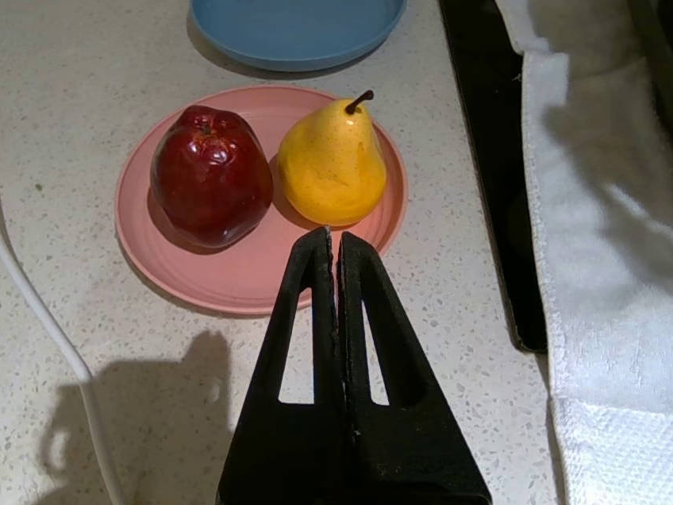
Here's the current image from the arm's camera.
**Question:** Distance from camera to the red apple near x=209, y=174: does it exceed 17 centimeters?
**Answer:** yep

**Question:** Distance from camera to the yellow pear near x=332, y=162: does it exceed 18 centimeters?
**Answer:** yep

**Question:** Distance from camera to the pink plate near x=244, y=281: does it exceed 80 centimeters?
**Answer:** nope

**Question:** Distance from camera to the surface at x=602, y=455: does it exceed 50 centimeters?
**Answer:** nope

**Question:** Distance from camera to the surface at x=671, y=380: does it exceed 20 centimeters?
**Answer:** yep

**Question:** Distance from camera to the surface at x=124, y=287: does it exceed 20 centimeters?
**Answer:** yep

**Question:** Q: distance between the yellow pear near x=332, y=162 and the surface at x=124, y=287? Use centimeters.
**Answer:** 15.4 centimeters

